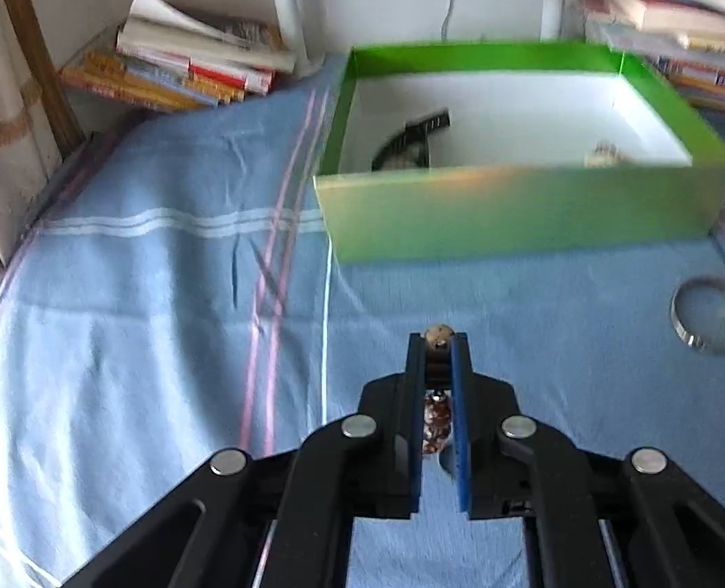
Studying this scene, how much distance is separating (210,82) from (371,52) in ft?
0.699

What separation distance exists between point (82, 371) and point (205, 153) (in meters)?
0.249

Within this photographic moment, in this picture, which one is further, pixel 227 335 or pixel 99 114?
pixel 99 114

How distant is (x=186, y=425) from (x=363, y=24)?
1.780ft

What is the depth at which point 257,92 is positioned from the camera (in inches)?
17.61

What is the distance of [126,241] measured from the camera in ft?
1.100

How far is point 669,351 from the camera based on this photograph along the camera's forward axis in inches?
7.76

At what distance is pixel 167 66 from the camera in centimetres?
40.8

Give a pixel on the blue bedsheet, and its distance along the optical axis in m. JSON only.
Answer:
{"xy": [160, 351], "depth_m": 0.258}

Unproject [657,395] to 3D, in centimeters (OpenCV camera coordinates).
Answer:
(15.6, 6.2, 18.5)

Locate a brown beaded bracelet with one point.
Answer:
[436, 419]

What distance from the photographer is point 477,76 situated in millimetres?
345

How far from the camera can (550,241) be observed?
9.68 inches

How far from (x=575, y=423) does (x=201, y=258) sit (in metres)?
0.273

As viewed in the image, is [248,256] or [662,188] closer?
[662,188]

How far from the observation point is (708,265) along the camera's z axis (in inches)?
8.75

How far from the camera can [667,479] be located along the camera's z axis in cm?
5.5

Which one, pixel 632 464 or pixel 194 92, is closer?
pixel 632 464

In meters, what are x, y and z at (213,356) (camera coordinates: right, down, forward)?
(-0.093, 0.041, 0.250)
